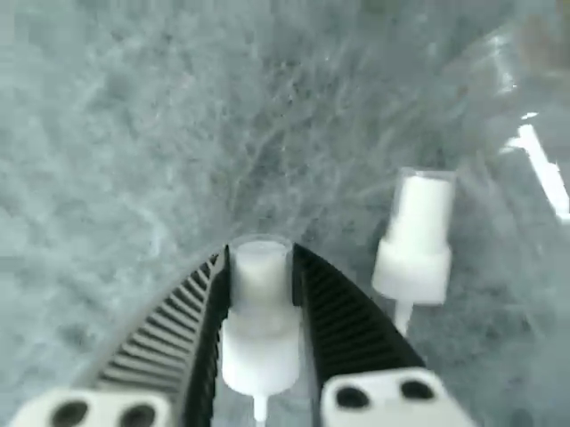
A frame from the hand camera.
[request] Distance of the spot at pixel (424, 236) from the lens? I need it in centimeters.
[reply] 11.7 cm.
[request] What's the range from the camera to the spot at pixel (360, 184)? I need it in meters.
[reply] 0.142 m.
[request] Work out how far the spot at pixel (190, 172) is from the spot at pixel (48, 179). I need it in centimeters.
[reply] 5.2 cm.
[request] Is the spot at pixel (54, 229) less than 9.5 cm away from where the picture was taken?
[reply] No.
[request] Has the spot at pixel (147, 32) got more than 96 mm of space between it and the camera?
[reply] Yes.
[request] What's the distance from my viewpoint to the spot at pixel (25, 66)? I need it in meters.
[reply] 0.141 m.
